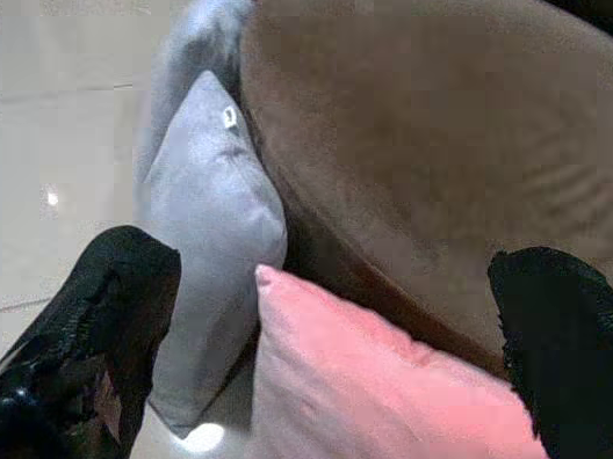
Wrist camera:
Input: Say the depth of the pink pillow at (392, 422). (Unit: inches) A rough figure will do.
Output: 13 inches
Input: Tell me by how much pixel (200, 356) is farther from the camera than pixel (348, 232). (Unit: inches) A rough figure will do.
Output: 5 inches
Input: Determine whether pixel (242, 64) is located at a distance greater than 40 inches from the camera.
Output: no
Input: Checking: how far is pixel (200, 356) from the pink pillow at (392, 422)? (Unit: inches) A rough figure will do.
Output: 10 inches
Input: Pixel (318, 44) vs pixel (112, 173): is the first one nearer the camera?
Output: yes
Input: How far does pixel (302, 373) lie from the point of view of this shot? (Unit: inches) A rough figure will do.
Output: 14 inches
Input: How far does the camera sit from pixel (249, 132)? (Unit: inches) A rough figure will do.
Output: 20 inches
Input: Based on this photo, what's the distance between pixel (242, 64) and pixel (318, 44)? (Unit: inches) A rough figure will do.
Output: 4 inches
